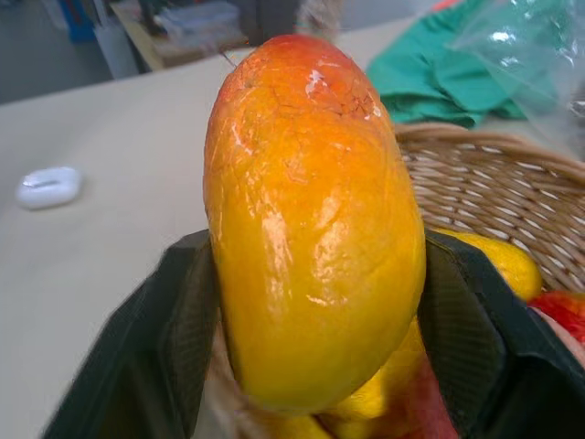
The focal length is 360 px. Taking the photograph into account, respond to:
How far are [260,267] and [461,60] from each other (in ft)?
1.422

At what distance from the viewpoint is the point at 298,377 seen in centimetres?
6.8

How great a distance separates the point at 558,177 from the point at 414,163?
0.076 m

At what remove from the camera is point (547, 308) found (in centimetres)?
16.8

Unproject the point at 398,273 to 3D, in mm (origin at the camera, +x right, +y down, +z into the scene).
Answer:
(22, 11, 71)

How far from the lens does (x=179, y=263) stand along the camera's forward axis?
0.073m

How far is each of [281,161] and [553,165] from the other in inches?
7.46

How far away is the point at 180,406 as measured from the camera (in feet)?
0.205

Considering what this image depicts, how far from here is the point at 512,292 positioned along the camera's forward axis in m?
0.064

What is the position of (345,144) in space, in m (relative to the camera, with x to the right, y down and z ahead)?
(0.012, -0.015, 0.073)

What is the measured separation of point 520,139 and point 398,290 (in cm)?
16.9

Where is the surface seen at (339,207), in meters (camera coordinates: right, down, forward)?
(0.010, -0.002, 0.067)

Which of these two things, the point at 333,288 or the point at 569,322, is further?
the point at 569,322

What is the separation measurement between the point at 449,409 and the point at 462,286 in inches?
0.98

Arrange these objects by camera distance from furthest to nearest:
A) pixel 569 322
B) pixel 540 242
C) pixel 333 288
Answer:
pixel 540 242 > pixel 569 322 > pixel 333 288

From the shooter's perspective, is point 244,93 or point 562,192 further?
point 562,192

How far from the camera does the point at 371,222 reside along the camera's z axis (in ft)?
0.227

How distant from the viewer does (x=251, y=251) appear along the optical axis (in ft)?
0.227

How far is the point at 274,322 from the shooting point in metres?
0.067

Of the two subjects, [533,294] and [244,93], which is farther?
[533,294]

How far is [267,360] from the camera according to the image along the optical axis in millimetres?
69

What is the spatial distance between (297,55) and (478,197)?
17.8 centimetres

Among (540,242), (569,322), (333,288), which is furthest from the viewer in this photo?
(540,242)
